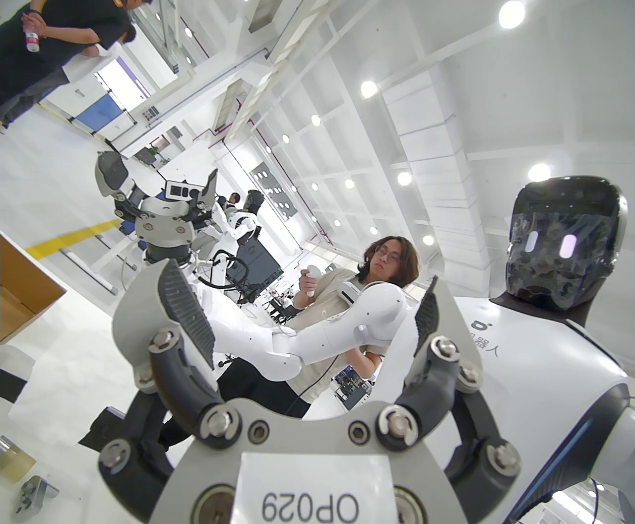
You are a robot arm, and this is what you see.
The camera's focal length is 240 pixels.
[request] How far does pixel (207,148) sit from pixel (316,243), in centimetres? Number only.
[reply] 412
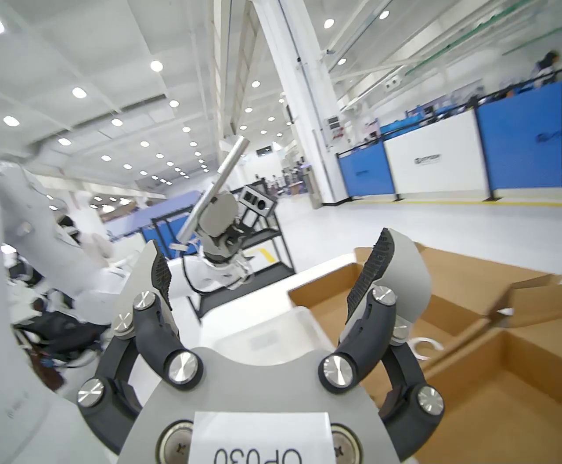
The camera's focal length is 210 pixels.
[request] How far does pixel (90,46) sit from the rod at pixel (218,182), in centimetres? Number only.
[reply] 416
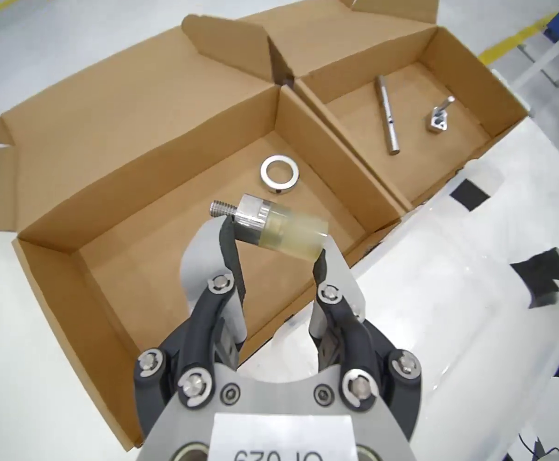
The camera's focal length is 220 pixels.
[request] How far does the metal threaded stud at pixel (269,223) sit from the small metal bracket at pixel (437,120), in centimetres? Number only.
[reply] 39
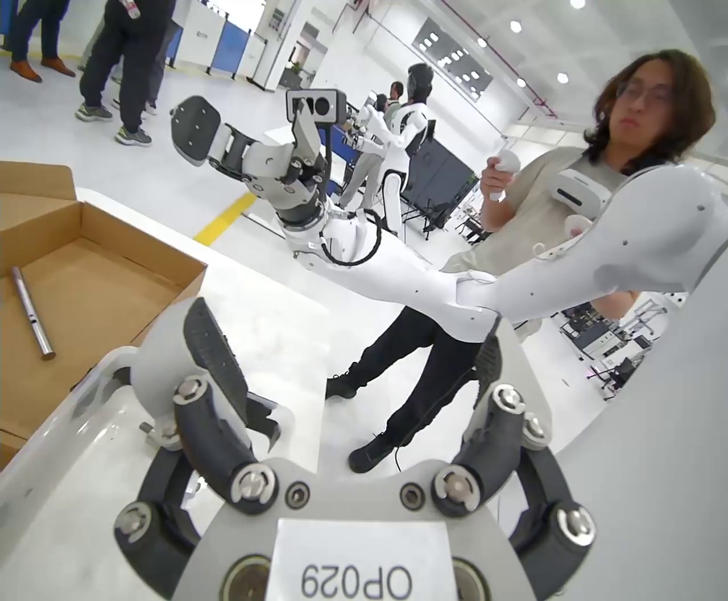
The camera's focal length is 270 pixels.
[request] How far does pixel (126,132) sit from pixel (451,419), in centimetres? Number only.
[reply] 299
